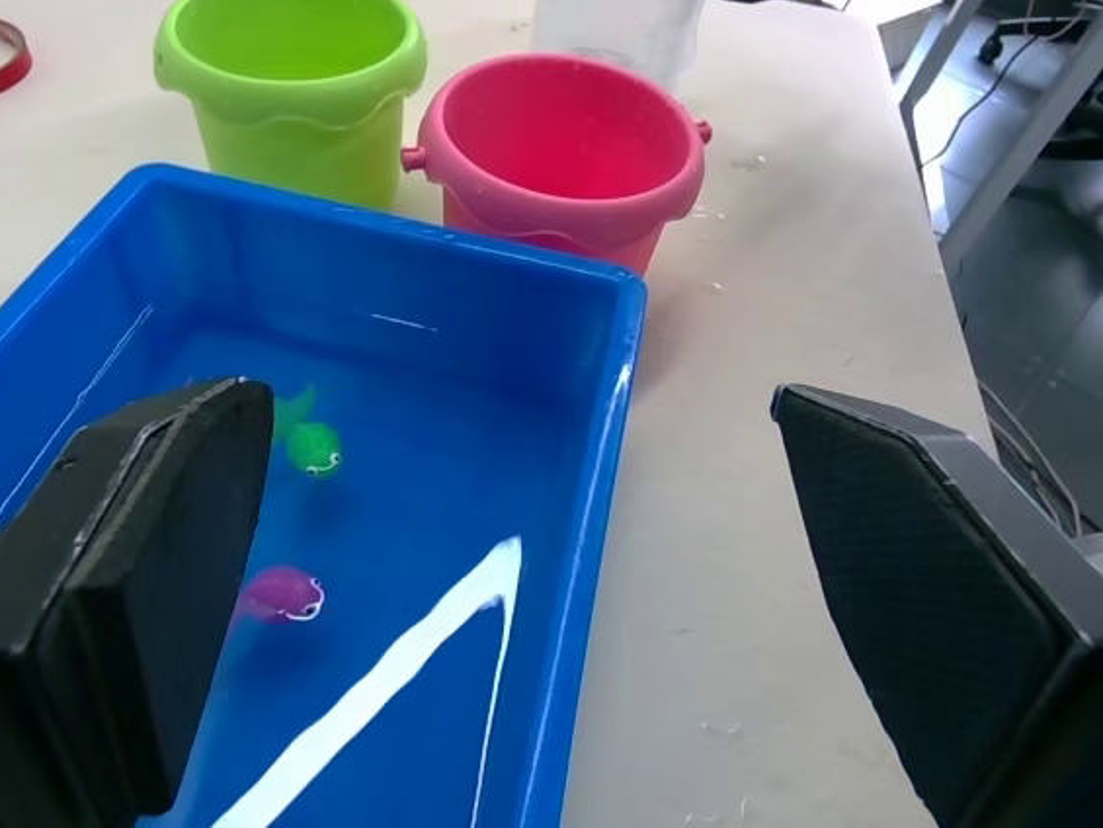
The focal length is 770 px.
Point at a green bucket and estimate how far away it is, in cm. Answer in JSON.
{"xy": [311, 106], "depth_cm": 28.9}
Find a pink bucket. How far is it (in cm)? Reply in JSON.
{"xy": [555, 153], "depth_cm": 35.3}
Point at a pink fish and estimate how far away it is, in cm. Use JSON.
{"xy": [282, 594], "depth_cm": 23.0}
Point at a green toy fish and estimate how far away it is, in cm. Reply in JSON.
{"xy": [311, 446], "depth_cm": 26.4}
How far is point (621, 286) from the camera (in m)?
0.255
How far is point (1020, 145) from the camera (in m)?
1.054
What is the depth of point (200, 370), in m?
0.294
